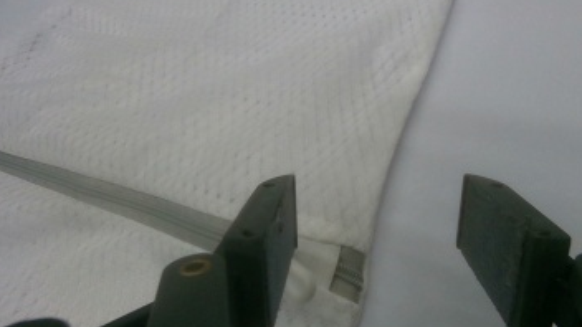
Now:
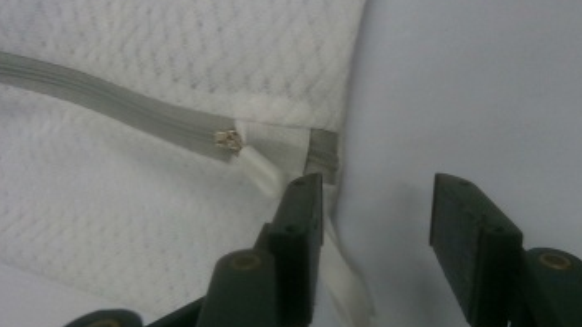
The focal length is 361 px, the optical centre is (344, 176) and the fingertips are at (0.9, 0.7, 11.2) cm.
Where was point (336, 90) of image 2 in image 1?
[366, 216]
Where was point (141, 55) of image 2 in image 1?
[209, 182]
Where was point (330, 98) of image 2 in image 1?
[360, 222]
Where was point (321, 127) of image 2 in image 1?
[350, 246]
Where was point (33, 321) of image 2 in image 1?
out of view
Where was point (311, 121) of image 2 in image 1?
[342, 239]
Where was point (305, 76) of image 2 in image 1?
[340, 202]
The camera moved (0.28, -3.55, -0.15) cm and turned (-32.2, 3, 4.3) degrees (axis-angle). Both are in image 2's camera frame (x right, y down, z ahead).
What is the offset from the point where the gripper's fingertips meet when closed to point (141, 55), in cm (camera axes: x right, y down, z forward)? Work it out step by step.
Match in image 1: (209, 182)
Lens distortion: small
Without the rotation = (209, 182) rotated by (32.2, -3, -4.3) degrees = (155, -31)
Disparity in y = -31 - 55 = -86 px
Pixels from centre = -31 - 176 = -207 px
Depth = (focal length · move down - pixels from centre · move ahead) / disparity = (361 · (-3.55) - (-207) · (-0.15)) / (-86) = (-1281.55 - 31.05) / (-86) = -1312.6 / (-86) = 15.3 cm
Right of the camera ≈ -8.8 cm
Down from the camera ≈ -5.2 cm
From the fingertips = (right, down, depth) - fingertips = (-8.8, -5.2, 15.3) - (0.9, 0.7, 11.2) = (-9.7, -5.9, 4.1) cm
If I closed now, would that point be between the fingertips? no
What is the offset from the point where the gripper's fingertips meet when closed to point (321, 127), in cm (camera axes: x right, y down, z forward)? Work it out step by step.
Match in image 1: (350, 246)
Lens distortion: small
Without the rotation = (350, 246) rotated by (32.2, -3, -4.3) degrees = (328, 36)
Disparity in y = 36 - 127 = -91 px
Pixels from centre = 36 - 176 = -140 px
Depth = (focal length · move down - pixels from centre · move ahead) / disparity = (361 · (-3.55) - (-140) · (-0.15)) / (-91) = (-1281.55 - 21) / (-91) = -1302.55 / (-91) = 14.3 cm
Right of the camera = (x - centre x) · depth / focal length = (321 - 344) · 14.3 / 361 = -0.9 cm
Down from the camera = (y - centre y) · depth / focal length = (127 - 176) · 14.3 / 361 = -1.9 cm
From the fingertips = (right, down, depth) - fingertips = (-0.9, -1.9, 14.3) - (0.9, 0.7, 11.2) = (-1.8, -2.6, 3.1) cm
If I closed now, would that point be between the fingertips? no
